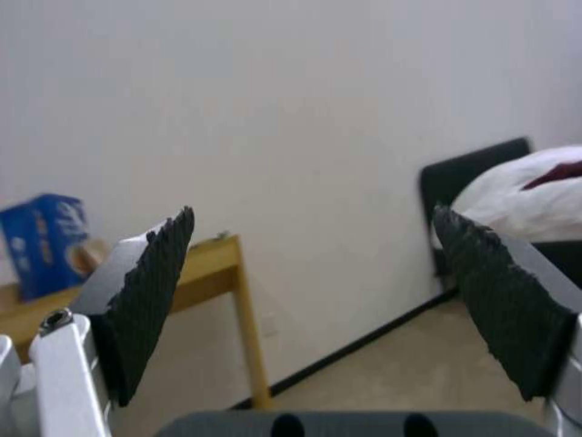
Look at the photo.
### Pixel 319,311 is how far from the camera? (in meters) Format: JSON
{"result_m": 1.943}

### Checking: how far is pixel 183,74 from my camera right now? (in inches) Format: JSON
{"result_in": 68.6}

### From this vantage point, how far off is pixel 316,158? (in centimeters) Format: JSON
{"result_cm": 200.8}

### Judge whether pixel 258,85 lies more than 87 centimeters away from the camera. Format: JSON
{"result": true}

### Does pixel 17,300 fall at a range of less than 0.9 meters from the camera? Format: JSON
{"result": false}

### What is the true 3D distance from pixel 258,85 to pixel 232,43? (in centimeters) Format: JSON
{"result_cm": 24.5}

